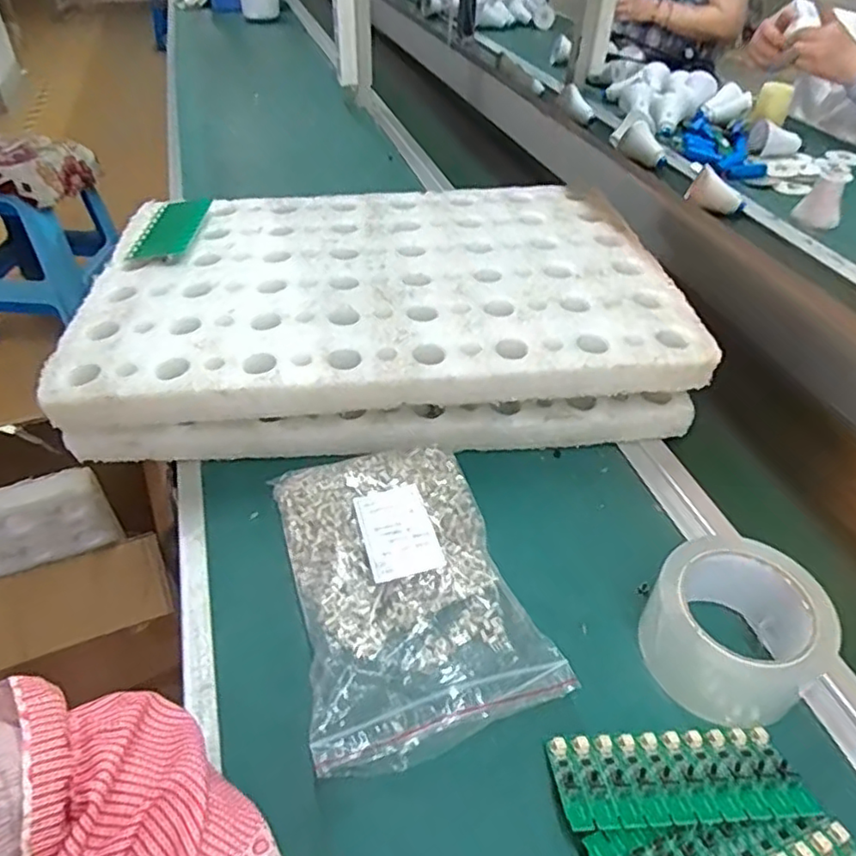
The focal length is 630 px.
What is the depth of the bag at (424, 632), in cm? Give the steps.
Edge pixels: (380, 452), (440, 755)
True size ≈ 21.8 cm
Apparent size = √((440 − 380)² + (755 − 452)²) = 309 px
Depth = focal length × true size / apparent size = 630 × 21.8 / 309 = 44.4 cm
